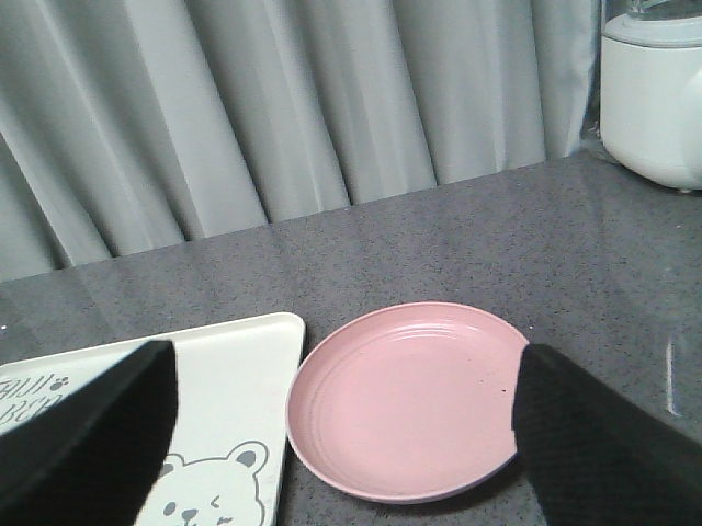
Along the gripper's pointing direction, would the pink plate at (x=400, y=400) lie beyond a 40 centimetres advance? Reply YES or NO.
NO

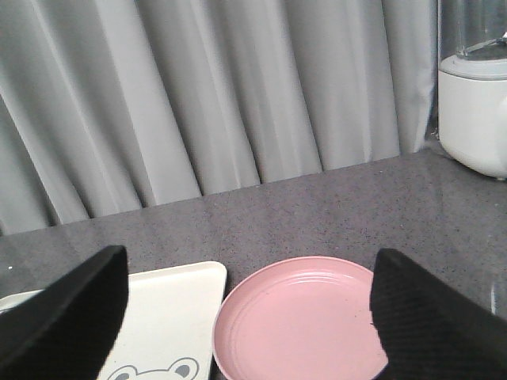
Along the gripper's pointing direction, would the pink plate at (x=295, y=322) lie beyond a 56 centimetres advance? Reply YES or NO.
NO

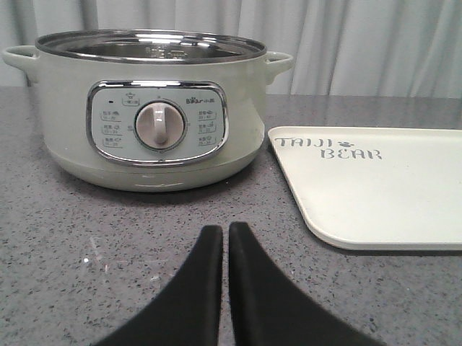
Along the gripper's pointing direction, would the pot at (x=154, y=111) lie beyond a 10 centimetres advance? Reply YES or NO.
YES

